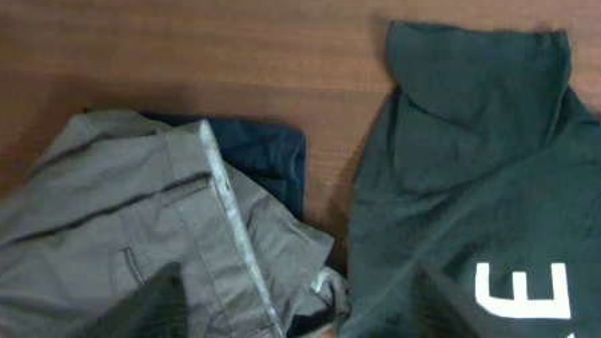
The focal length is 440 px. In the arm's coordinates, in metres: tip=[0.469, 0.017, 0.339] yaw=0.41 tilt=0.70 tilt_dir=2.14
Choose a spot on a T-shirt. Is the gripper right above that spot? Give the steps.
T-shirt: pixel (560, 209)
Where the gripper would land: (344, 245)
Error right in the picture ~ 0.206 m
Error up in the picture ~ 0.037 m
Picture right, in the arm's axes = (cos(yaw), sin(yaw)) = (cos(0.41), sin(0.41)) = (0.917, 0.399)
Picture up, in the arm's axes = (-sin(yaw), cos(yaw)) = (-0.399, 0.917)
Move = error right * picture right + error up * picture up = 0.206 * (0.917, 0.399) + 0.037 * (-0.399, 0.917) = (0.174, 0.116) m
New position = tip + move = (0.469, 0.017) + (0.174, 0.116) = (0.643, 0.133) m
Length of the move = sqrt(0.174**2 + 0.116**2) = 0.209 m
Lined up (within 0.02 m)? 0.209 >= 0.02, so no
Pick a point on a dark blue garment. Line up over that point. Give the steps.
Dark blue garment: pixel (263, 147)
Where the gripper would land: (344, 245)
Error right in the picture ~ -0.081 m
Error up in the picture ~ 0.096 m
Picture right, in the arm's axes = (cos(yaw), sin(yaw)) = (cos(0.41), sin(0.41)) = (0.917, 0.399)
Picture up, in the arm's axes = (-sin(yaw), cos(yaw)) = (-0.399, 0.917)
Move = error right * picture right + error up * picture up = -0.081 * (0.917, 0.399) + 0.096 * (-0.399, 0.917) = (-0.113, 0.056) m
New position = tip + move = (0.469, 0.017) + (-0.113, 0.056) = (0.356, 0.073) m
Length of the move = sqrt((-0.113)**2 + 0.056**2) = 0.126 m
Lined up before the move (within 0.02 m)? 0.126 >= 0.02, so no
